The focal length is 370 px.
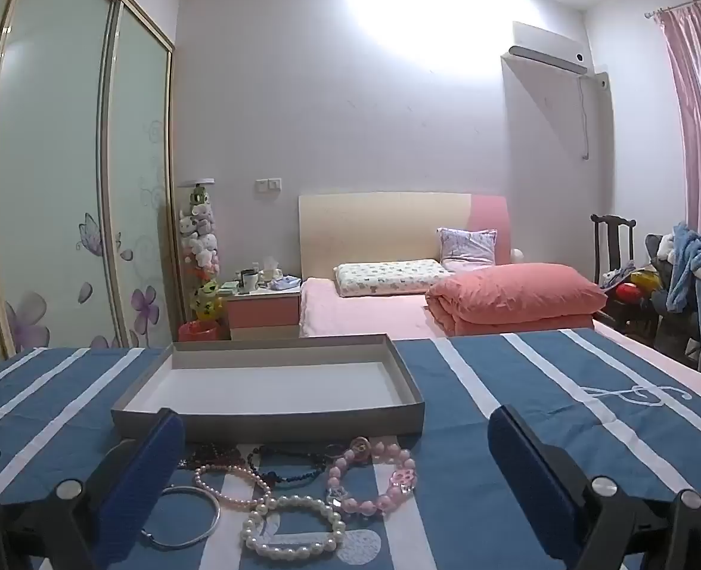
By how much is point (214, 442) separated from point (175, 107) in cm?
256.4

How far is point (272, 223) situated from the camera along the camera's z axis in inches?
94.21

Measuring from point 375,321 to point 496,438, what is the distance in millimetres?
1535

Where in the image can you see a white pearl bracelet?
(292, 548)

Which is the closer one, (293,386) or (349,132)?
(293,386)

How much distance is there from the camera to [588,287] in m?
1.290

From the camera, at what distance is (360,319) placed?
64.97 inches

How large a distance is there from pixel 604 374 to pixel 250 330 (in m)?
2.003

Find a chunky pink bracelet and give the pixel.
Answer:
[402,479]

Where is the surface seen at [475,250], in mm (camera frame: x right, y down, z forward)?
(837, -237, 2360)

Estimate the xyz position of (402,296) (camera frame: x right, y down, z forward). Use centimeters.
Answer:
(28.1, 5.8, 198.6)

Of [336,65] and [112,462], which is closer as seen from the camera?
[112,462]

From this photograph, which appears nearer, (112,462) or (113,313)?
(112,462)

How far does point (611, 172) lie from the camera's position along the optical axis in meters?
2.502

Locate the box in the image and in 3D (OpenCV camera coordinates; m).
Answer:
(268, 425), at (-0.077, 0.132, 0.323)

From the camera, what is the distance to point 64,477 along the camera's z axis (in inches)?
9.22

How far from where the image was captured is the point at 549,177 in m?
2.534

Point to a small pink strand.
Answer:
(229, 485)

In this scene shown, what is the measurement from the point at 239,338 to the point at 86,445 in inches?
75.54

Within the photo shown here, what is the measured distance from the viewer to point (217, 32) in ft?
6.820

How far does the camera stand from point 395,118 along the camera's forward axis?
2.346 metres
